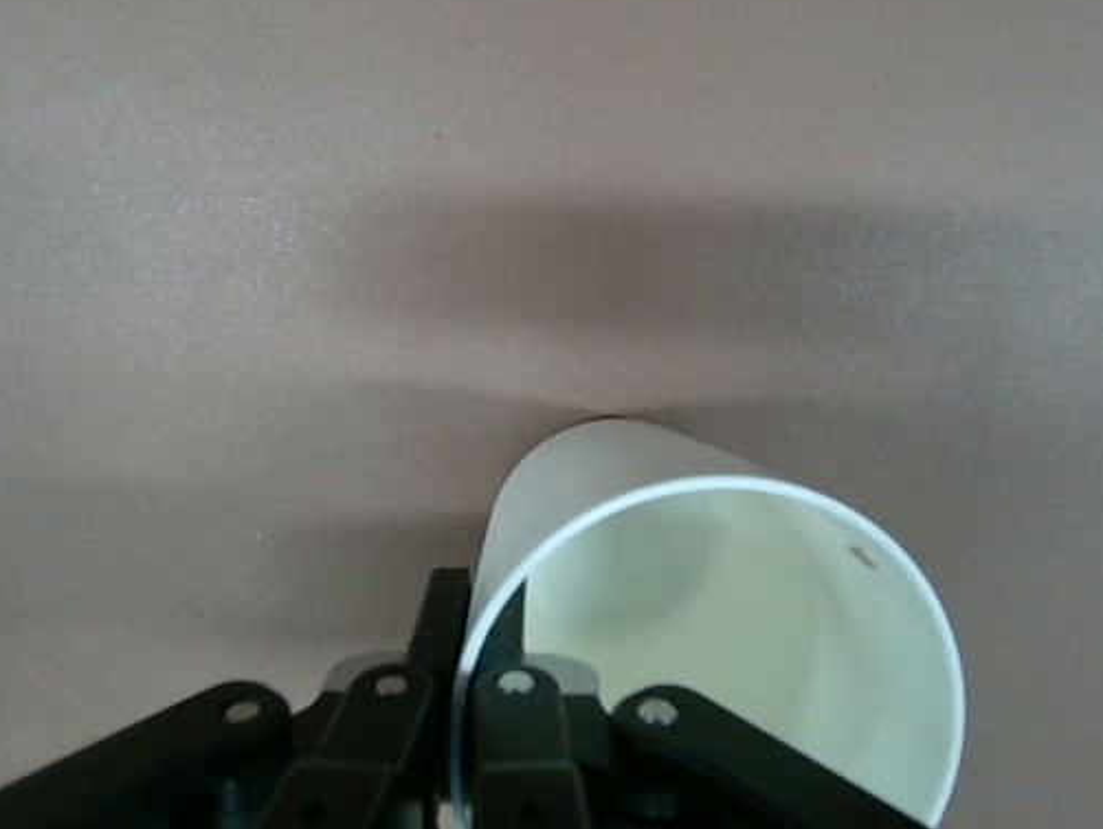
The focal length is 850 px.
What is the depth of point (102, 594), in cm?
20.0
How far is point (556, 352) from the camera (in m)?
0.199
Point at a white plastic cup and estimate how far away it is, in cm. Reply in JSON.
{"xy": [675, 566], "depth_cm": 20.1}
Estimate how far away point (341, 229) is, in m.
0.195
